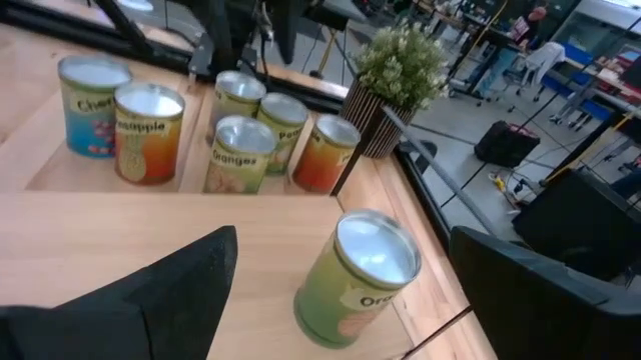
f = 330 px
> Is the orange-sided can at pixel column 335, row 138 beyond where the jaws end up after a 70 centimetres advance along their pointing direction? (Y/N)
N
